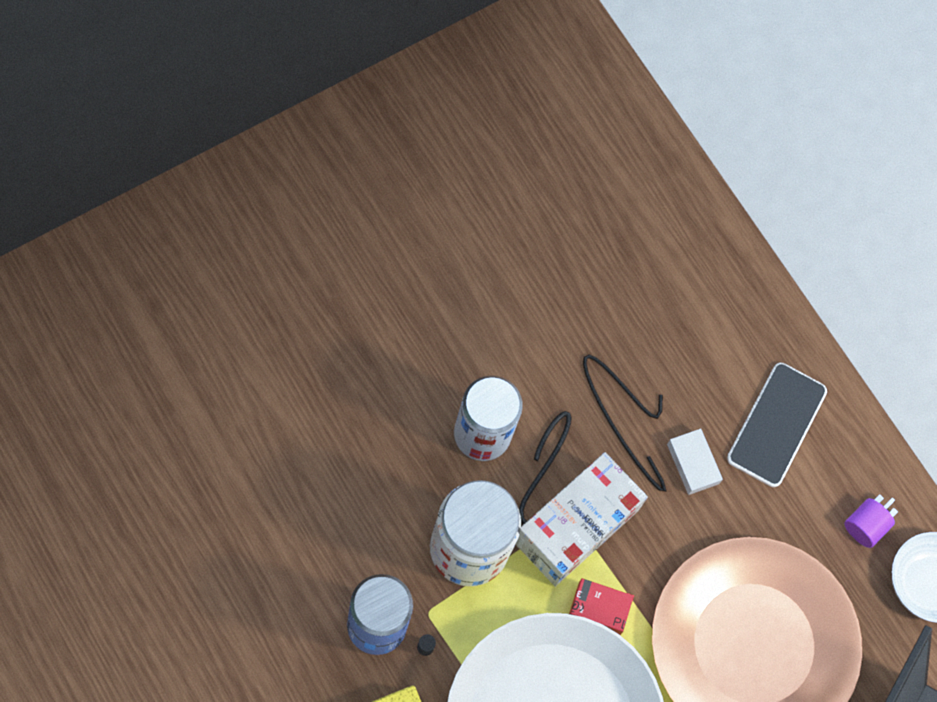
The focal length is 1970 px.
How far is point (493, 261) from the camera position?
2.34 m

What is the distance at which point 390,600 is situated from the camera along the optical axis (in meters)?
2.08

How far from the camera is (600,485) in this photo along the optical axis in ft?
7.20

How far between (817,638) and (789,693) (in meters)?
0.07

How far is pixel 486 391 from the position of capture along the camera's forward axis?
7.089 ft

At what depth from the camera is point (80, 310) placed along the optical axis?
2278mm

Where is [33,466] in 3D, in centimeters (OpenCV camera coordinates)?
(-48.8, 13.0, 221.4)

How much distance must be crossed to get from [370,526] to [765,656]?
467mm

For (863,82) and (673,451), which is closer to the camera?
(673,451)

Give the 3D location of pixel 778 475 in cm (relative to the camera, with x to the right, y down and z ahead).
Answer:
(35.8, 14.4, 227.9)

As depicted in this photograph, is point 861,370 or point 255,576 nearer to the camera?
point 255,576

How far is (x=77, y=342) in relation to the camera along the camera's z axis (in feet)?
7.43

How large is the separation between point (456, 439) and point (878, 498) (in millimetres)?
492

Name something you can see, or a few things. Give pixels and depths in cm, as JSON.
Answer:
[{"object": "box", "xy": [602, 604], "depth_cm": 219.4}]

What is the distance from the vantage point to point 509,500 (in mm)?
2099

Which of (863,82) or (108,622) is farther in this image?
(863,82)

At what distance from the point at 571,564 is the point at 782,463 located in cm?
29.6

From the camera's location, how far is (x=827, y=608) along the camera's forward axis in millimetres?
2229
